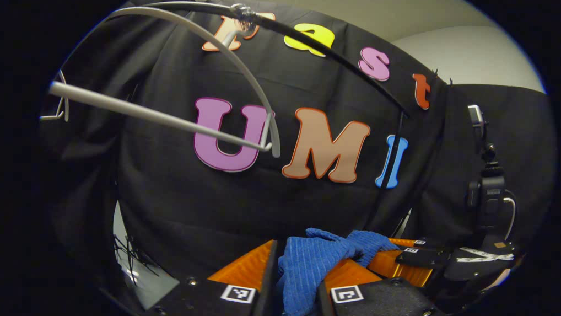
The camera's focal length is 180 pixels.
Q1. Between pixel [404, 131] and pixel [171, 175], how far is it in m? Use a full sentence.
A1. Between pixel [171, 175] and pixel [404, 131], the distance is 1.015 metres.

Q2. Distance between pixel [226, 214] and pixel [277, 85] please
Use m. Use a full sentence.
A2. From pixel [226, 214] to pixel [277, 85] it is 0.581 metres.

Q3. What's the distance from my viewpoint to pixel [404, 131] in m? Use a full sentence.
A3. Along the camera's viewing axis, pixel [404, 131] is 0.661 metres out.

Q4. Measure how far pixel [239, 243] and pixel [179, 152] are from each other. Use m. Use a full sentence.
A4. distance from pixel [239, 243] to pixel [179, 152] is roughly 0.480 metres

Q5. Give me the range from the camera to pixel [268, 89]. Use m. Use a full sentence.
A5. Relative to the camera, pixel [268, 89] sits at a depth of 0.589 metres.

Q6. Tell me the distance from the camera to pixel [171, 175]. Use m. Use a full sentence.
A6. The distance from the camera to pixel [171, 175] is 0.577 metres.

Q7. What is the distance between the camera and pixel [277, 85] in m? Use a full sentence.
A7. Pixel [277, 85] appears at a camera distance of 0.591 metres.

Q8. What's the depth of pixel [179, 152] in this frame in m? Use a full sentence.
A8. The depth at pixel [179, 152] is 0.573 metres.

